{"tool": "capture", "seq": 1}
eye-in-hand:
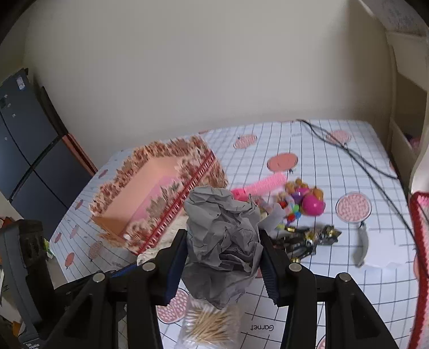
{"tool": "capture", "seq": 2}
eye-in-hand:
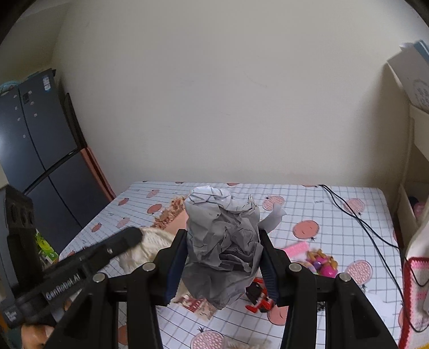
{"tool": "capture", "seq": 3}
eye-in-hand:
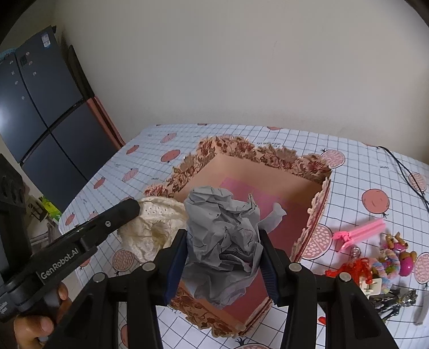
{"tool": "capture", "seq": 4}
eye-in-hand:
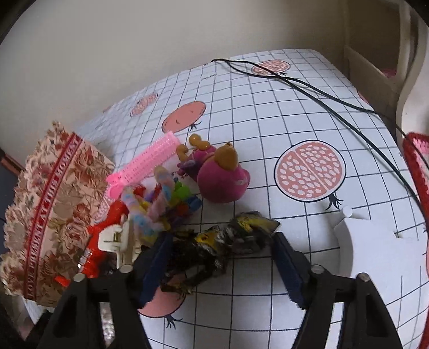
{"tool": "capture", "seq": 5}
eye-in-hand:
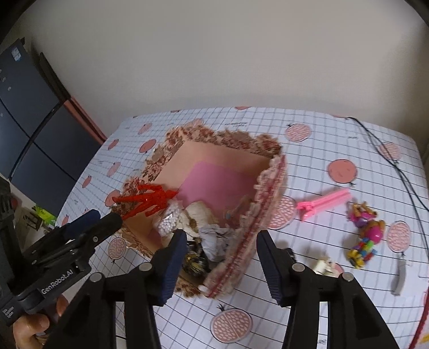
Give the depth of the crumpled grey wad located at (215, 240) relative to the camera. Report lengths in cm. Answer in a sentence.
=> The crumpled grey wad located at (215, 240) sits about 22.7 cm away.
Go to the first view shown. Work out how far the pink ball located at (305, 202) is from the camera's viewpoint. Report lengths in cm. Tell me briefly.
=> Approximately 23.4 cm.
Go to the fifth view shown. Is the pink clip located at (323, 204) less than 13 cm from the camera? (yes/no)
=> no
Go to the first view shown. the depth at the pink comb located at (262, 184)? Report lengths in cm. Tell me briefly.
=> Roughly 31.0 cm from the viewpoint.
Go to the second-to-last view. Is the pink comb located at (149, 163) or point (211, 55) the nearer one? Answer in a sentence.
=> Pretty sure it's the pink comb located at (149, 163).
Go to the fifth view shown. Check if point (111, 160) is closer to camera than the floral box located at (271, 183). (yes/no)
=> no
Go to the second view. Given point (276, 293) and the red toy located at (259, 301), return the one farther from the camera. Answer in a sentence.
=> The farther one is the red toy located at (259, 301).
